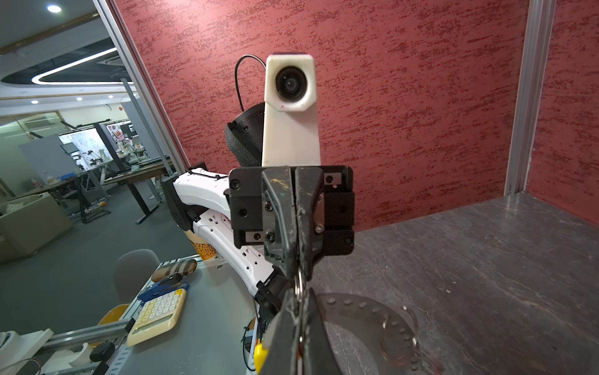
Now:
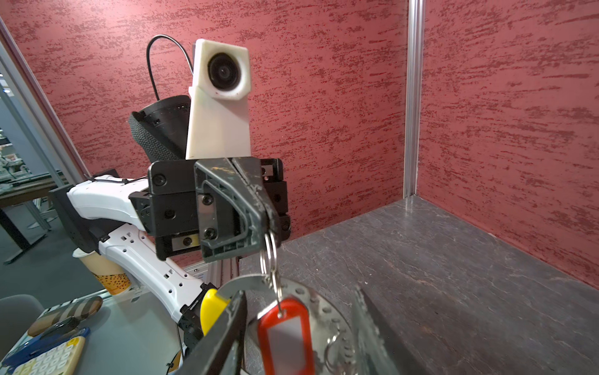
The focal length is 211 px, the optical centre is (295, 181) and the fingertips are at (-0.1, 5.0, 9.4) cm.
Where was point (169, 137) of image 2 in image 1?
[253, 142]
